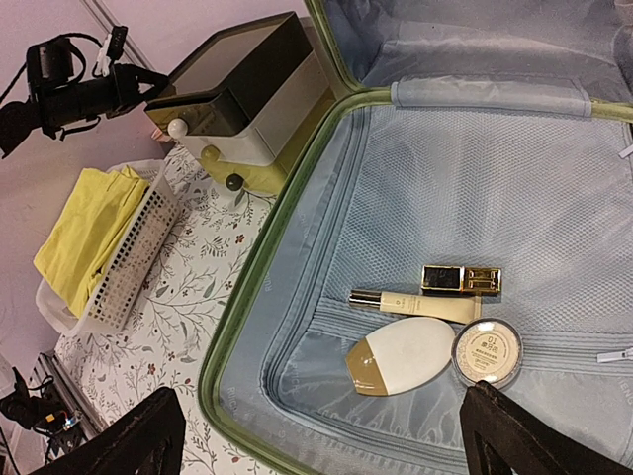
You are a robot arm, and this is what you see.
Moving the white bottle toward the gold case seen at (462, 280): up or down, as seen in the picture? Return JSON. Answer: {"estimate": "up"}
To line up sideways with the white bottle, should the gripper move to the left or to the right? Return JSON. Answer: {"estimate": "right"}
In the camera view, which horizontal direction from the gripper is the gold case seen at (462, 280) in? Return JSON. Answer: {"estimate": "right"}
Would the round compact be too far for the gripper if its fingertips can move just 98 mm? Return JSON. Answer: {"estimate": true}
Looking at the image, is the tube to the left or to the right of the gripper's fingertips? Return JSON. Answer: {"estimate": "right"}
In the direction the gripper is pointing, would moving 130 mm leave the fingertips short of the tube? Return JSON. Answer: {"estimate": true}
